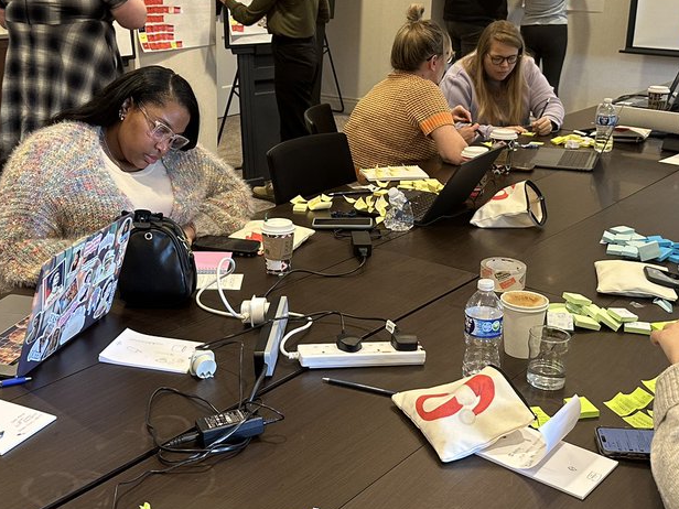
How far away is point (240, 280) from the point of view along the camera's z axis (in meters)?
2.10

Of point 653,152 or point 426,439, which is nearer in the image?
point 426,439

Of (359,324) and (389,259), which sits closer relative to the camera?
(359,324)

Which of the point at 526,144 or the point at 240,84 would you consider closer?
the point at 526,144

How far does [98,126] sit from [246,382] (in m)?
0.96

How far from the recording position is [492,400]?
152 cm

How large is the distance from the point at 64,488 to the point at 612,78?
242 inches

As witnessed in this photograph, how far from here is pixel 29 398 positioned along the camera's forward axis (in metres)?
1.54

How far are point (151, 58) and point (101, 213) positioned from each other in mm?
2942

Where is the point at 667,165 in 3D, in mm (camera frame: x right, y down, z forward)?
(1254, -346, 3483)

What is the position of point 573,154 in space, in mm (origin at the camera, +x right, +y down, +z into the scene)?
(910, -394, 3514)

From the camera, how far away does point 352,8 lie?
24.1 feet

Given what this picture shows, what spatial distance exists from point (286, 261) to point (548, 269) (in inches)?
26.3

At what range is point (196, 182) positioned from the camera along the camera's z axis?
8.14 ft

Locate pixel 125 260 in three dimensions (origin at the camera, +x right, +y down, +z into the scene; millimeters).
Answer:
(-462, 13, 1881)

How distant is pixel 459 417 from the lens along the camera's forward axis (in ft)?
4.88

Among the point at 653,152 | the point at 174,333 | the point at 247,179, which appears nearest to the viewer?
the point at 174,333

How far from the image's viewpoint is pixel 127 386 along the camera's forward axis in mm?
1599

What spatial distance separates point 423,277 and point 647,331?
1.71ft

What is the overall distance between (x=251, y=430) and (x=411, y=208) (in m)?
1.33

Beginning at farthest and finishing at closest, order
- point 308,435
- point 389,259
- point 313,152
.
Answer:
point 313,152, point 389,259, point 308,435

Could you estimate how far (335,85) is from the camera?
7.56 meters

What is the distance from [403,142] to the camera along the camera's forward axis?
3.39m
